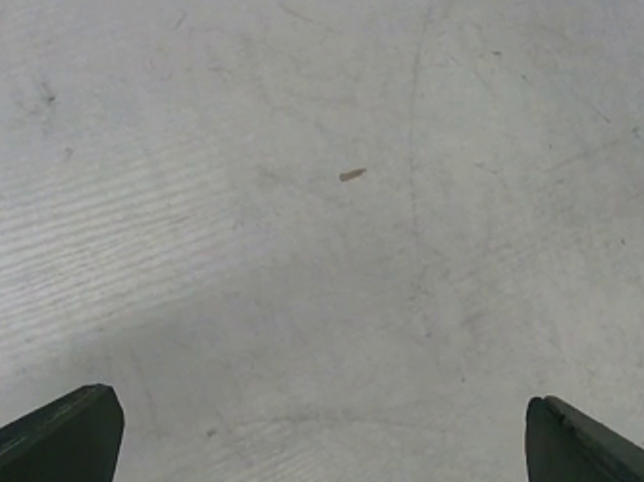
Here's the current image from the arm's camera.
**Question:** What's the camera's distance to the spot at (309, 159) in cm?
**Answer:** 32.6 cm

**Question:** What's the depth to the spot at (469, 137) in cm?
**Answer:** 34.6 cm

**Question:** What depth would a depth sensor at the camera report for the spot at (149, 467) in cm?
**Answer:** 29.7 cm

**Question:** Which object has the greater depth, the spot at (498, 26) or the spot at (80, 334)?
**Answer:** The spot at (498, 26)

